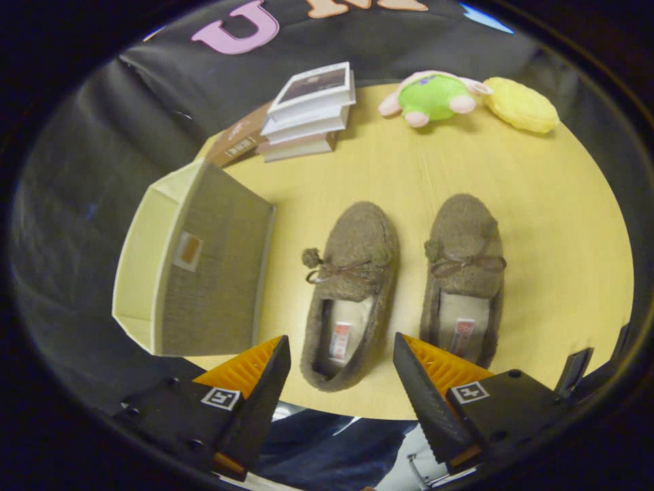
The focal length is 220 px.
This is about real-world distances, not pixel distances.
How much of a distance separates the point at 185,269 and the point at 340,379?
0.202m

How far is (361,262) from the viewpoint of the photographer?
202mm

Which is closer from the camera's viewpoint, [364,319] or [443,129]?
[364,319]

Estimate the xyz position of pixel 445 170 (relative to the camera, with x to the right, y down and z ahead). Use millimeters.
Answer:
(179, -135, 290)

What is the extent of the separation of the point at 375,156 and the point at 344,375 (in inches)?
14.43

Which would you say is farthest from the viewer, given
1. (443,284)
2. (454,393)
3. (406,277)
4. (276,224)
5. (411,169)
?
(276,224)

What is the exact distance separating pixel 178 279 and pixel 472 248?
0.294 metres

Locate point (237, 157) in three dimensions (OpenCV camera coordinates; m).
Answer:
(-0.253, -0.281, 0.547)

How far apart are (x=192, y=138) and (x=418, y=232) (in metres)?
1.077

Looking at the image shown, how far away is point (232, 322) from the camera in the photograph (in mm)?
275

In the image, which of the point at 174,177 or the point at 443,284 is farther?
the point at 174,177

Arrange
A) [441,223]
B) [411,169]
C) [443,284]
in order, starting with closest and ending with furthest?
[443,284]
[441,223]
[411,169]

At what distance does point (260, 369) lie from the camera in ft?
0.313

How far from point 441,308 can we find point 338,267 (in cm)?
10.8

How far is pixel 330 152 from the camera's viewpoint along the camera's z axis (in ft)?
1.316

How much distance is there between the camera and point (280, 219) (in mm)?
374

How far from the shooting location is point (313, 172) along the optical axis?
0.394 metres

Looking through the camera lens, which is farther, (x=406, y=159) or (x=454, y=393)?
(x=406, y=159)

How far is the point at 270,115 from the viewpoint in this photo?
37.1 centimetres

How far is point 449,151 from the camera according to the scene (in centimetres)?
30.1

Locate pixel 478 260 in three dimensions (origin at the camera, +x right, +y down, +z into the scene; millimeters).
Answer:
(128, 14, 158)

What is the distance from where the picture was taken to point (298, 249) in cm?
33.2

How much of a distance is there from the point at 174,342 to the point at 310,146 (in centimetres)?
42.2
